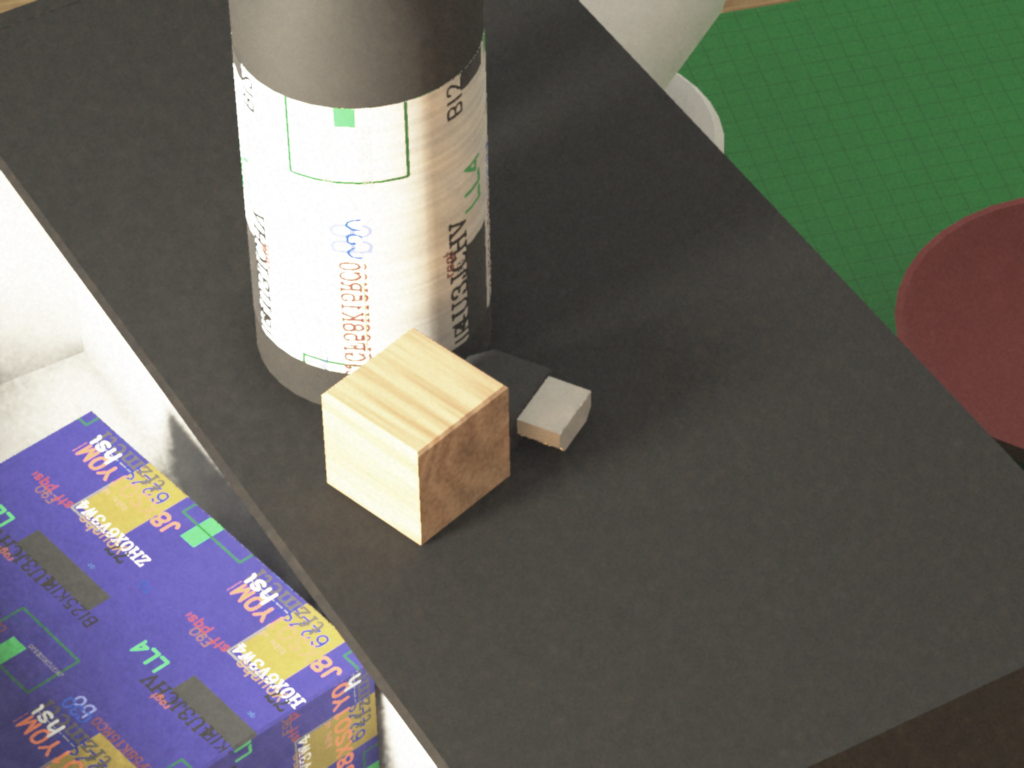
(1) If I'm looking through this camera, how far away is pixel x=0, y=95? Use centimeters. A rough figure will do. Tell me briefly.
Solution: Seen from the camera, pixel x=0, y=95 lies at a depth of 117 cm.
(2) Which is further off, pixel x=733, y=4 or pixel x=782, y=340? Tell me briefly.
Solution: Of the pair pixel x=733, y=4 and pixel x=782, y=340, the one farther out is pixel x=733, y=4.
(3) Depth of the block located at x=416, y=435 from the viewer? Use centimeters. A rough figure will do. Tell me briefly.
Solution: In camera coordinates, the block located at x=416, y=435 has a depth of 101 cm.
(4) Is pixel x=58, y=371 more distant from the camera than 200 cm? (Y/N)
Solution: N
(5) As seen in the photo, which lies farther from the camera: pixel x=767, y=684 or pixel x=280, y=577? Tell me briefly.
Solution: Between pixel x=767, y=684 and pixel x=280, y=577, the object deeper in the scene is pixel x=280, y=577.
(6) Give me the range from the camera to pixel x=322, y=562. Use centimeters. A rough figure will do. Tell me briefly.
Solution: In this image, the depth of pixel x=322, y=562 is roughly 103 cm.
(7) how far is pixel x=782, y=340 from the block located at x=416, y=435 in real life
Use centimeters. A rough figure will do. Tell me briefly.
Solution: Taking depth into account, the block located at x=416, y=435 and pixel x=782, y=340 are 13 cm apart.
